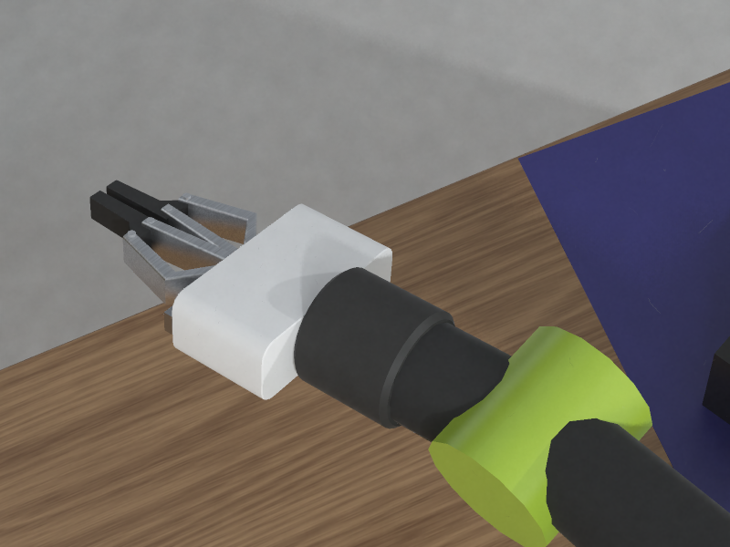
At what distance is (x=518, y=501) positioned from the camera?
27.64 inches

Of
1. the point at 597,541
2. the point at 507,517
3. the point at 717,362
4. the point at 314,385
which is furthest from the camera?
the point at 717,362

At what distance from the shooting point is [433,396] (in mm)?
742

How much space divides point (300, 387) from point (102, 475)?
0.140 m

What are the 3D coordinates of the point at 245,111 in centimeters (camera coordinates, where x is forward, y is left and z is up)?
(223.5, 17.3, 23.6)

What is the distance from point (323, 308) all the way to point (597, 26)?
1.571m

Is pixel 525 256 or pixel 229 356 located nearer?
pixel 229 356

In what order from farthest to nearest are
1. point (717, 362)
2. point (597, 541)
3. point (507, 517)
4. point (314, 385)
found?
point (717, 362), point (314, 385), point (507, 517), point (597, 541)

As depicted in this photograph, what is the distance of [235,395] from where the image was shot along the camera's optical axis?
1011 mm

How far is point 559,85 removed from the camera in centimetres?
220.6

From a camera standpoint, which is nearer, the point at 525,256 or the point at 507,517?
the point at 507,517

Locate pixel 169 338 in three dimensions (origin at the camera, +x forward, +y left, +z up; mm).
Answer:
(1036, 132, -44)

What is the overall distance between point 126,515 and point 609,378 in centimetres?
38.4

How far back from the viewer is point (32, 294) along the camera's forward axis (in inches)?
83.42

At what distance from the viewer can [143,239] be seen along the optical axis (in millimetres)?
837

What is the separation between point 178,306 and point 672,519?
0.893 feet

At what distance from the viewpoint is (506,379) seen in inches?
28.78

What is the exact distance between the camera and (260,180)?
2.174 m

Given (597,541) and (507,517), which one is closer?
(597,541)

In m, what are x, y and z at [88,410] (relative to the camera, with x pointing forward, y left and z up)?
(1.016, 0.183, -0.091)

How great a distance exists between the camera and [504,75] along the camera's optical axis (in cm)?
222.3

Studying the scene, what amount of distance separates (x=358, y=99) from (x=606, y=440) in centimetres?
156.3
